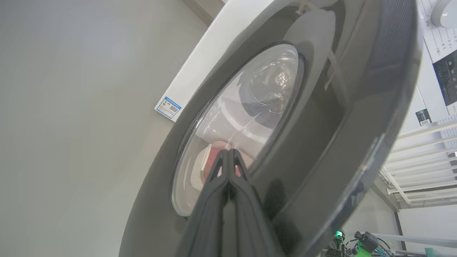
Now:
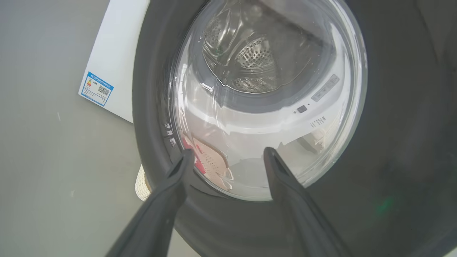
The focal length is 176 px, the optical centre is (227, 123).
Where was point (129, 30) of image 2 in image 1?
[199, 75]
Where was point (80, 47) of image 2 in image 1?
[155, 71]
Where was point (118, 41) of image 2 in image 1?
[190, 81]
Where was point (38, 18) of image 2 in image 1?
[127, 49]
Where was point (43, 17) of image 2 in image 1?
[130, 48]
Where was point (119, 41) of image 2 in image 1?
[191, 81]
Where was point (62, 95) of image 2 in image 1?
[143, 110]
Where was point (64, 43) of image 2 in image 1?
[145, 69]
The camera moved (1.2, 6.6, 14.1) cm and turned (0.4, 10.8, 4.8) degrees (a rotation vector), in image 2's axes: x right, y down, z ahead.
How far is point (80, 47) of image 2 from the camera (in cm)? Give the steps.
Same point in image 1: (155, 71)
Lens distortion: too large to triangulate
Depth by eye ≈ 58.6 cm
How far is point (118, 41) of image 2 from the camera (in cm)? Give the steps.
Same point in image 1: (190, 81)
Lens distortion: small
With the camera's turn undone = (190, 81) rotated by (-0.4, -10.8, -4.8) degrees = (150, 85)
Parallax in y = 85 - 41 = 44 px
Pixels from centre = 85 - 123 = -38 px
Depth = (focal length × move down - pixels from centre × move ahead) / parallax = (176 × 6.6 - (-38) × 14.1) / 44 = (1161.6 - (-535.8)) / 44 = 1697.4 / 44 = 38.6 cm
